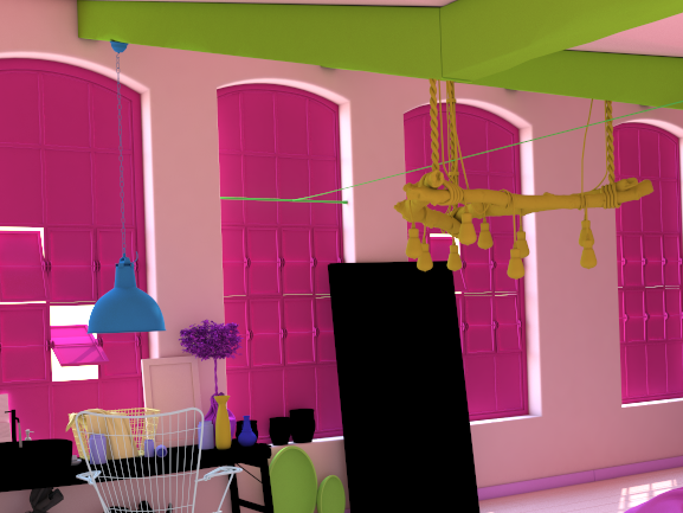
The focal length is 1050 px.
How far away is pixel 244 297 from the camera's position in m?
8.71

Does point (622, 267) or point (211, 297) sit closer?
point (211, 297)

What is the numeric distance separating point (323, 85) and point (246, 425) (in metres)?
2.99

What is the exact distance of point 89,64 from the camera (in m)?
8.04

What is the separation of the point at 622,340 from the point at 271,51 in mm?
6788

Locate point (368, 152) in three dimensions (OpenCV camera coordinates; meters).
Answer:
(0.24, -0.90, 9.16)

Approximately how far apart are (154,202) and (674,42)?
4.60 metres

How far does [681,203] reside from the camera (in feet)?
37.6

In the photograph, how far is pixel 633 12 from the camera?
3.22m

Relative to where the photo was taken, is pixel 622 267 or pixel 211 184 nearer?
pixel 211 184

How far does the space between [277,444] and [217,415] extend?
1.06 metres

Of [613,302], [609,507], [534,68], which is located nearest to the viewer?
[534,68]

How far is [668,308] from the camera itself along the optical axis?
11.3 meters

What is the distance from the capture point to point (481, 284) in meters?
9.98

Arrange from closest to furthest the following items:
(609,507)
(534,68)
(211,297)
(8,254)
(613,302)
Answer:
(534,68), (8,254), (211,297), (609,507), (613,302)

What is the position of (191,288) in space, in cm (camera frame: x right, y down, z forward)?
(-116, 25, 825)

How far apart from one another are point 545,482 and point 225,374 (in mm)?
3500

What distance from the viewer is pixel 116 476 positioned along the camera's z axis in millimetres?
7165

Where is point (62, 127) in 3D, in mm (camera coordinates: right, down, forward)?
(-2067, -953, 8060)

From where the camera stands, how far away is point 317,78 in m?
8.95

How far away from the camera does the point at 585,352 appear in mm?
10321

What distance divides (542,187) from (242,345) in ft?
11.3

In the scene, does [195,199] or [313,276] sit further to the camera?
[313,276]
